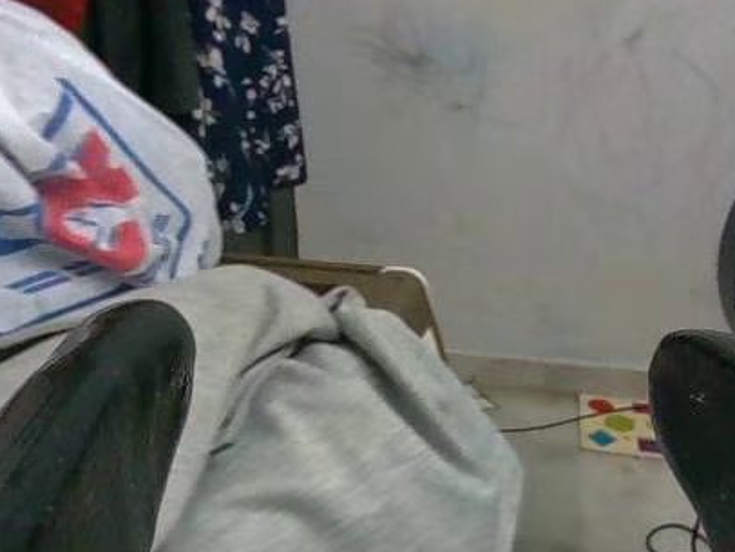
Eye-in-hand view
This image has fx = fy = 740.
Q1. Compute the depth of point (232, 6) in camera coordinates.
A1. Looks like 103.7 cm.

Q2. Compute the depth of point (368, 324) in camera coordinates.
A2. Looks like 32.9 cm.

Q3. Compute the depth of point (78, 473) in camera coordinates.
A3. Looks like 6.6 cm.

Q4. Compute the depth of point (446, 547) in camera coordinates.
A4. Looks like 27.5 cm.

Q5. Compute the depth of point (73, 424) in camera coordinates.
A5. Looks like 6.9 cm.

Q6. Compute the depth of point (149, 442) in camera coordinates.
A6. Looks like 8.7 cm.

